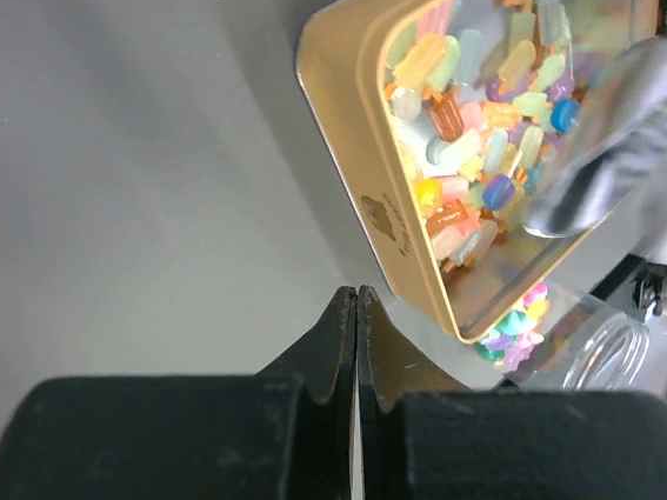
Query: what is distance of point column 97, row 140 to the camera
Result: Point column 97, row 140 sits about 16.8 centimeters away.
Query: I'm wondering how far point column 652, row 113 is from point column 624, row 352.
Result: They're about 18.0 centimeters apart.
Query: Find which of point column 501, row 10 and point column 652, row 113 lies farther from the camera.
Result: That's point column 501, row 10.
Query: Is point column 286, row 312 or is point column 33, row 73 the farther one from the camera?
Result: It's point column 286, row 312.
Query: Measured from the camera, is point column 100, row 367 farther than point column 624, row 352?
Result: No
